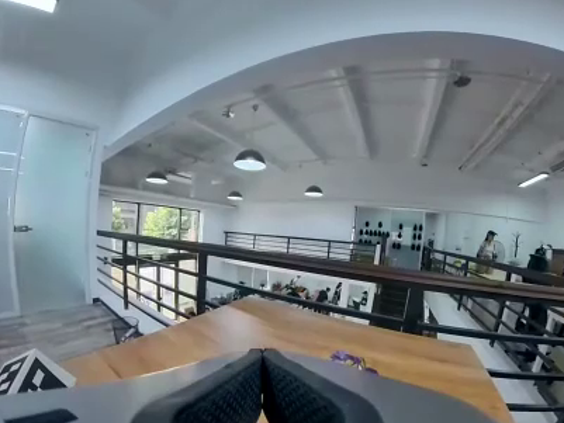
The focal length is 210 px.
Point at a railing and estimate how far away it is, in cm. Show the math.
Location: (348, 250)
Edge pixels: (225, 240), (375, 253)
Span in pixels = √((375 - 225)² + (253 - 240)²) = 151 px
Physical span ≈ 457.1 cm
Depth = focal length · physical span / span in pixels = 210 · 457.1 / 151 = 635.7 cm
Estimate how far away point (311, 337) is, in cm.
70.0
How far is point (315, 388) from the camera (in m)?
0.068
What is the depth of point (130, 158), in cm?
466.8
